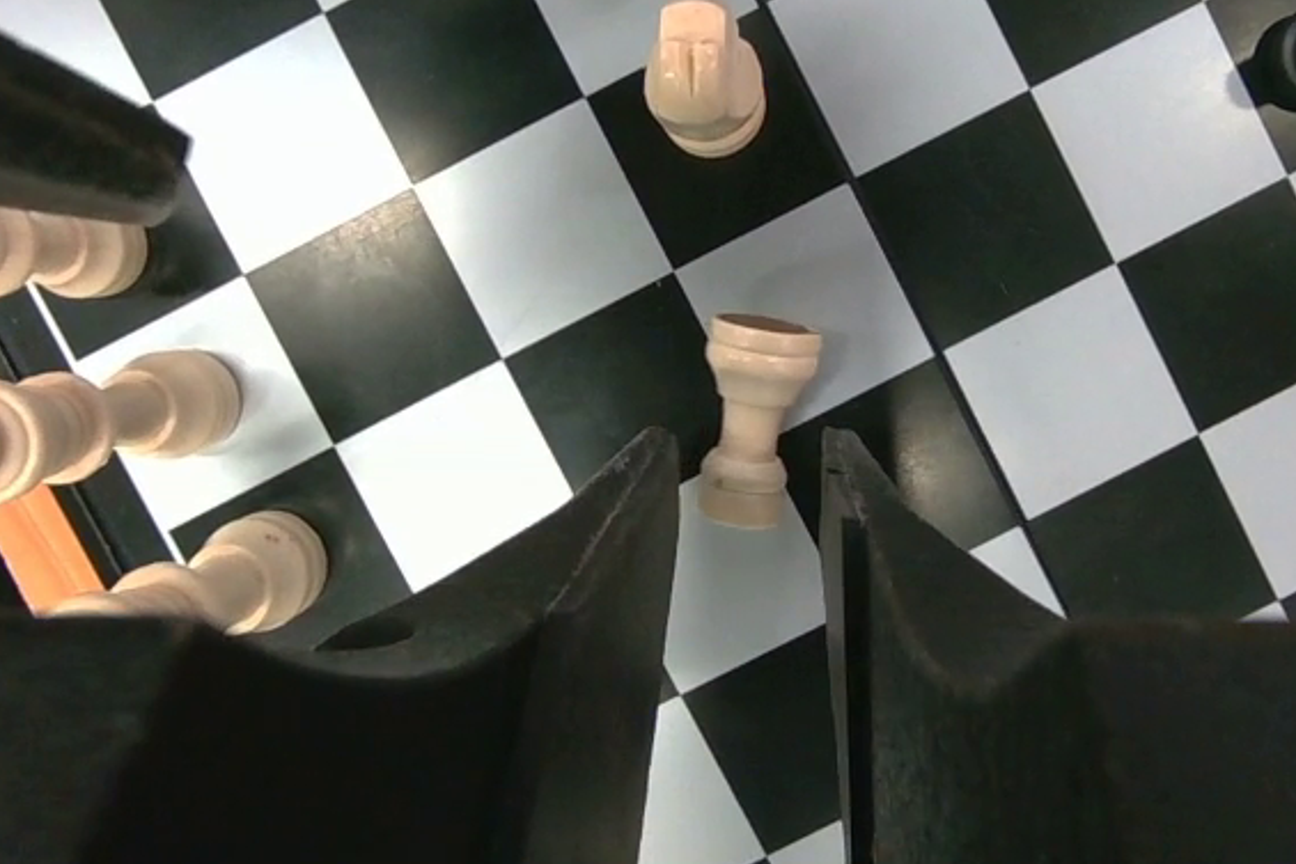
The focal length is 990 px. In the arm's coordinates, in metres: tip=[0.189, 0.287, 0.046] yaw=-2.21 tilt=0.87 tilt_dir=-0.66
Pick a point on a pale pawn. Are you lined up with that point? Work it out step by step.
Pale pawn: pixel (3, 438)
Spot straight below the gripper: (747, 452)
Error right in the image ≈ -0.087 m
Error up in the image ≈ 0.006 m
Image right, in the arm's axes = (cos(yaw), sin(yaw)) = (cos(-2.21), sin(-2.21)) = (-0.597, -0.803)
Image up, in the arm's axes = (-sin(yaw), cos(yaw)) = (0.803, -0.597)
Move = error right × image right + error up × image up = -0.087 × (-0.597, -0.803) + 0.006 × (0.803, -0.597) = (0.057, 0.066) m
Goal = tip + move = (0.189, 0.287) + (0.057, 0.066) = (0.246, 0.353) m
Length of the move = √(0.057² + 0.066²) = 0.087 m
Lined up (within 0.02 m)? 0.087 ≥ 0.02, so no
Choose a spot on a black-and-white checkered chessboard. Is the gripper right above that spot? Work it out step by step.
Black-and-white checkered chessboard: pixel (1136, 365)
Spot straight below the gripper: (747, 452)
Error right in the image ≈ 0.063 m
Error up in the image ≈ 0.014 m
Image right, in the arm's axes = (cos(yaw), sin(yaw)) = (cos(-2.21), sin(-2.21)) = (-0.597, -0.803)
Image up, in the arm's axes = (-sin(yaw), cos(yaw)) = (0.803, -0.597)
Move = error right × image right + error up × image up = 0.063 × (-0.597, -0.803) + 0.014 × (0.803, -0.597) = (-0.026, -0.059) m
Goal = tip + move = (0.189, 0.287) + (-0.026, -0.059) = (0.163, 0.228) m
Length of the move = √((-0.026)² + (-0.059)²) = 0.064 m
Lined up (within 0.02 m)? 0.064 ≥ 0.02, so no
